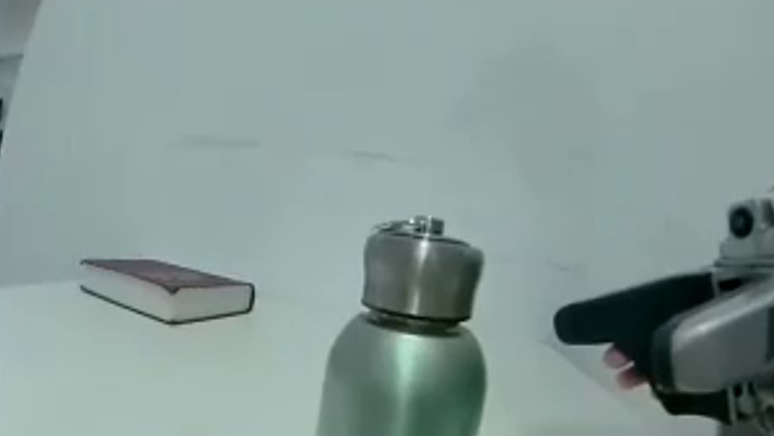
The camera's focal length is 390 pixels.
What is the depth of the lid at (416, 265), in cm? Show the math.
Physical size ≈ 4.9 cm
Edges: (364, 258), (479, 275)
Size in pixels = √((479 − 364)² + (275 − 258)²) = 116 px
Distance = focal length × physical size ÷ size in pixels = 390 × 4.9 ÷ 116 = 16.5 cm
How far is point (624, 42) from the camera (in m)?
0.66
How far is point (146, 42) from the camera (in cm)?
74.7
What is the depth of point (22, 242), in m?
0.78
